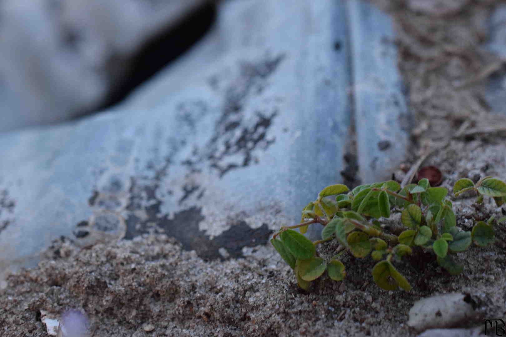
Depth-wise, the spot at pixel (59, 173) exceeds the green oval leaf at (389, 277) by 9 centimeters.
The distance from the camera to the white shell fragment at (441, 311) is 21 centimeters.
From the viewpoint of this photo, the spot at pixel (119, 280) is 25 centimeters away.
The z-distance from the camera to the spot at pixel (103, 144) is 32 centimeters.
The segment joining the white shell fragment at (441, 311) and the green oval leaf at (389, 277) has a length of 2 centimeters.
Relative to the camera, the spot at pixel (129, 134) sits at a depth of 33 centimeters.
